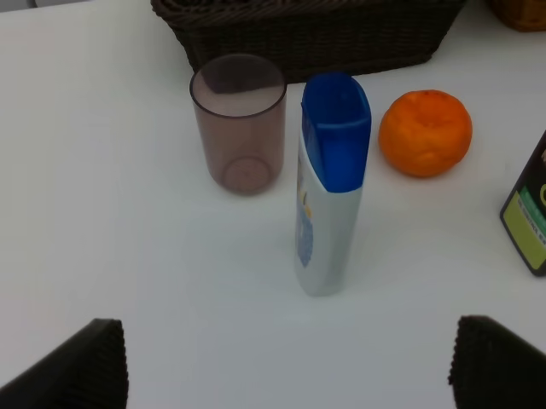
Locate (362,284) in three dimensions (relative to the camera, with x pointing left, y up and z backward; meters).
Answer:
(-0.067, -0.062, -0.390)

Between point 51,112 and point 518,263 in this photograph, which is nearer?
point 518,263

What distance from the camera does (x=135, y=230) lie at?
418mm

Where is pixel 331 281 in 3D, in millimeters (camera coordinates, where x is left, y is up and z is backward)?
(-41, -55, -361)

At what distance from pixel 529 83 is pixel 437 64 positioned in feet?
0.29

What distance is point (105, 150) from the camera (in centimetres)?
46.7

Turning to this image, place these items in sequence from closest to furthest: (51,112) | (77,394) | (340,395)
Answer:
(77,394)
(340,395)
(51,112)

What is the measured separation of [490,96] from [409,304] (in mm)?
244

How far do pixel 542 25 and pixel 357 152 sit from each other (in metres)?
0.42

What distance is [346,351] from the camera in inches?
14.17

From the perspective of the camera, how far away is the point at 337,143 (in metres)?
0.26

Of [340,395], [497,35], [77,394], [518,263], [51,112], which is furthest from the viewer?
[497,35]

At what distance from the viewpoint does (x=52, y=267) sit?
398 mm

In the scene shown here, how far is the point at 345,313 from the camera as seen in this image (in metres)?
0.38

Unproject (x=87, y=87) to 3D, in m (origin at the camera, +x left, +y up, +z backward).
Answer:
(0.182, 0.113, -0.515)

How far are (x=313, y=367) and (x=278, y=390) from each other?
2.8 cm

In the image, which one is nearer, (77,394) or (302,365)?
(77,394)

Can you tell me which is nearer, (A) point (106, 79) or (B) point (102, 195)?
(B) point (102, 195)

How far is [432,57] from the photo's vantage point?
541 mm

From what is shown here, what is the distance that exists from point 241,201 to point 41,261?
16.1 cm

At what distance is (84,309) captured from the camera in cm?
37.8

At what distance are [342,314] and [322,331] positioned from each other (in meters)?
0.02

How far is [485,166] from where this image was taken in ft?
1.49
